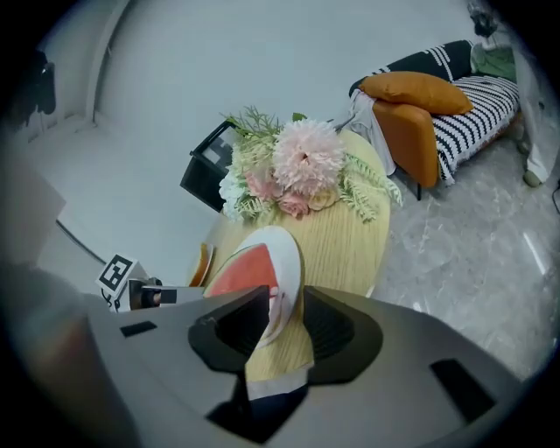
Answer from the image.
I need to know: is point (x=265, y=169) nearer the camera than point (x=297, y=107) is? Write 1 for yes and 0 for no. 1
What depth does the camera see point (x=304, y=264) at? about 12.3 centimeters
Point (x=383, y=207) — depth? about 8.8 centimeters
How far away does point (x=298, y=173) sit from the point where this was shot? about 9.8 centimeters
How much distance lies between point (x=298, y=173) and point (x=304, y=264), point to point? about 8.3 centimeters
